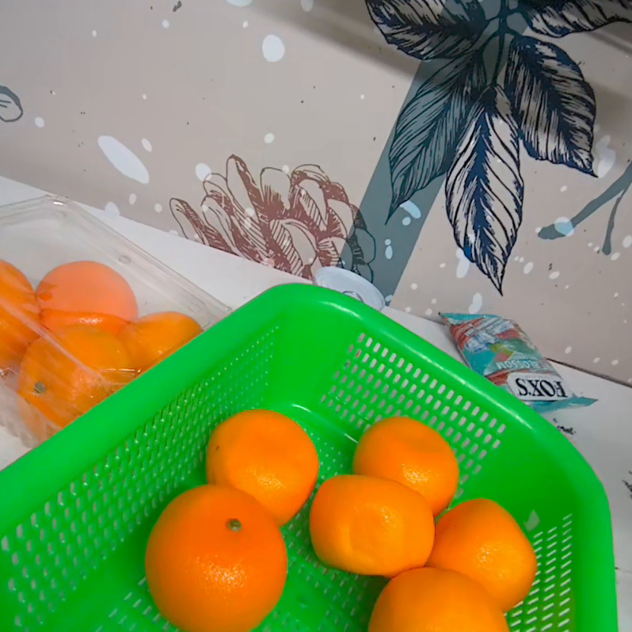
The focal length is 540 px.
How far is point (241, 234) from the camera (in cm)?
66.4
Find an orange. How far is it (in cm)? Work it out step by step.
Pixel: (216, 554)
Edges: (156, 523), (276, 604)
Apparent span = sqrt((276 - 156)^2 + (604 - 523)^2) = 145 px
Physical span ≈ 7.3 cm
Distance = focal length * physical span / apparent span = 540 * 7.3 / 145 = 27.2 cm
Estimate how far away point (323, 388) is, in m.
0.451
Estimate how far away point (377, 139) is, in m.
0.607
